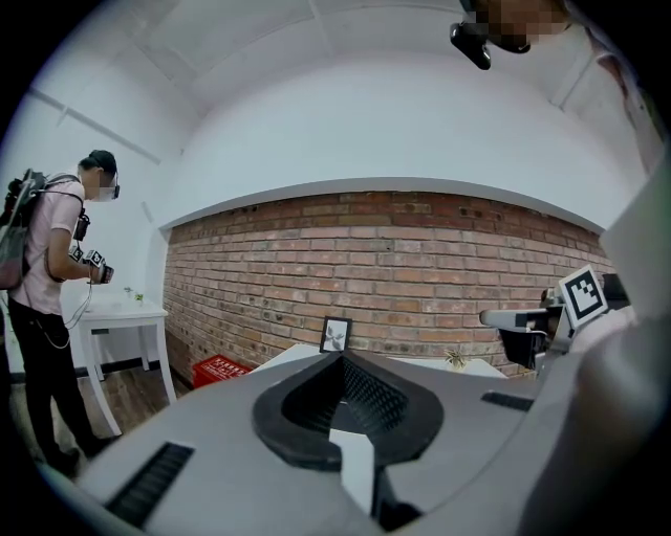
Depth reading at the surface at (x=440, y=136), in mm? Just the number.
480
How far away does the surface at (x=309, y=199) sit from the point where this was shot, in mm? Just the number.
740
Tell me how far it is between the surface at (x=390, y=263) and the surface at (x=202, y=307). Report lengths in mm. Just the number.
1183
